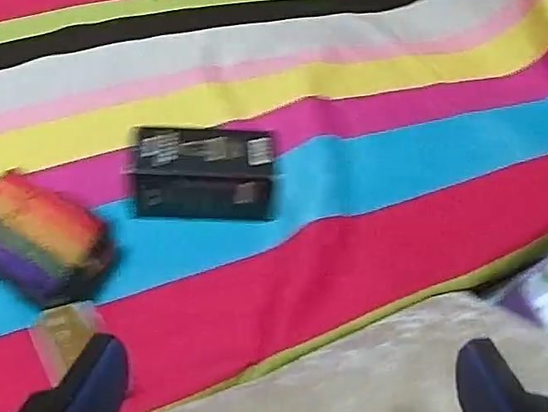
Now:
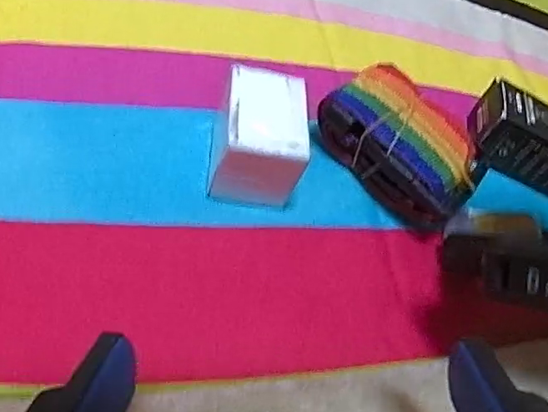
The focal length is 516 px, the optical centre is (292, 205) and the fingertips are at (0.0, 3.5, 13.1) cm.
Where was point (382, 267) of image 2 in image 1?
[29, 360]
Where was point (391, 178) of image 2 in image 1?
[11, 284]
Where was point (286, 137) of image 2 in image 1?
out of view
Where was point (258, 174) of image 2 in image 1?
out of view
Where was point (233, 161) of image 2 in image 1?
out of view
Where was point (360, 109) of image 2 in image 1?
out of view
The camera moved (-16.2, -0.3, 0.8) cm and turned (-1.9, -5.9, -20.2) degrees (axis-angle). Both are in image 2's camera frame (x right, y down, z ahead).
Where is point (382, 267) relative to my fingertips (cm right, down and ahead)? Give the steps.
In image 1: (29, 360)
Lens distortion: too large to triangulate
Depth ~ 22.8 cm
Right of the camera = (x - centre x) * depth / focal length = (382 - 292) * 22.8 / 516 = 4.0 cm
Down from the camera = (y - centre y) * depth / focal length = (267 - 205) * 22.8 / 516 = 2.7 cm
From the fingertips = (right, down, depth) - fingertips = (4.0, 2.7, 22.8) - (0.0, 3.5, 13.1) = (4.0, -0.8, 9.7) cm
Would the fingertips close on that exact spot? no
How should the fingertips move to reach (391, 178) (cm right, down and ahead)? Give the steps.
In image 1: (11, 284)
Lens distortion: too large to triangulate
Depth ~ 23.0 cm
Right of the camera = (x - centre x) * depth / focal length = (391 - 292) * 23.0 / 516 = 4.4 cm
Down from the camera = (y - centre y) * depth / focal length = (178 - 205) * 23.0 / 516 = -1.2 cm
From the fingertips = (right, down, depth) - fingertips = (4.4, -1.2, 23.0) - (0.0, 3.5, 13.1) = (4.4, -4.7, 9.9) cm
Would the fingertips close on that exact spot? no
